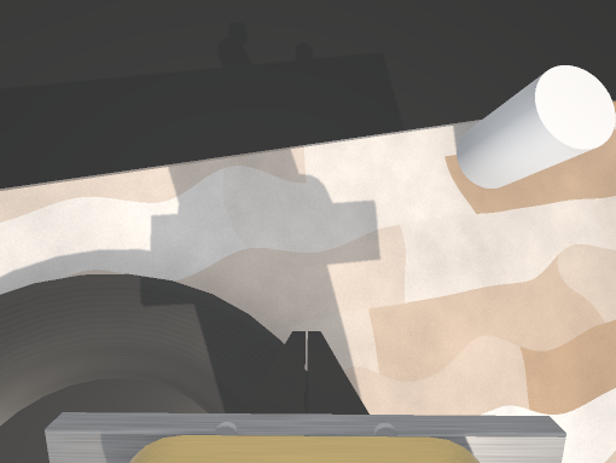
If I'm looking through this camera, how far away is the cylinder at pixel 538,128?
=> 13 cm
how much deeper in the frame is point 267,67 than point 268,239
=> 82 cm
How far from the camera would you say point 149,178 is?
=> 16 cm
What's the distance to point 483,324 from the camera position?
=> 17 cm
Which of point 500,64 or point 424,293 is the shorter distance from the camera?
=> Point 424,293
How far from the camera would you say point 199,254 is?
=> 16 cm
Work out how far the cylinder at pixel 538,128 is from point 267,67.
=> 99 cm
